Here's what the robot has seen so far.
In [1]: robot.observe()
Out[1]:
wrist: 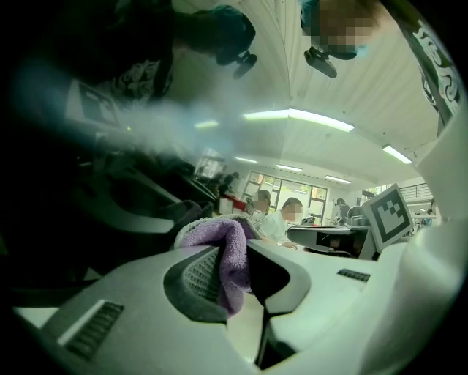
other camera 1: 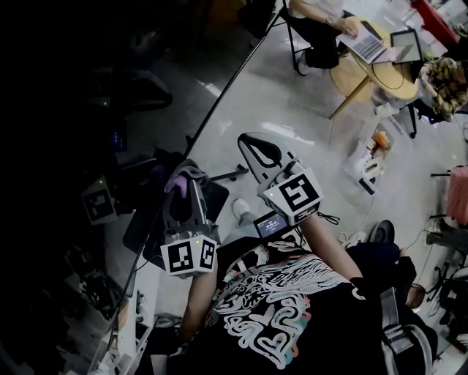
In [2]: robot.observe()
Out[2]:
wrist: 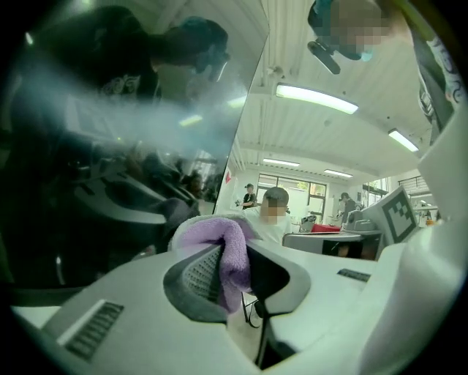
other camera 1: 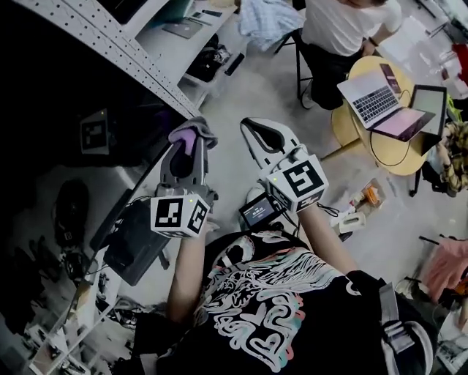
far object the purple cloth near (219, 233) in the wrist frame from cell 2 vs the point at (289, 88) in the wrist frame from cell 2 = point at (289, 88) in the wrist frame from cell 2
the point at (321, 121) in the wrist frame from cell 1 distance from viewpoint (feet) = 4.5
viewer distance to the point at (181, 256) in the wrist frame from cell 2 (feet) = 0.2
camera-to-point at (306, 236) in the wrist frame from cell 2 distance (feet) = 0.4
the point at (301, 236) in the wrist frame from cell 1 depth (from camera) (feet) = 0.6
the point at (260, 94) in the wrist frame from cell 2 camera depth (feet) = 5.0
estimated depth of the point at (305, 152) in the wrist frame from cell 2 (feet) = 10.3
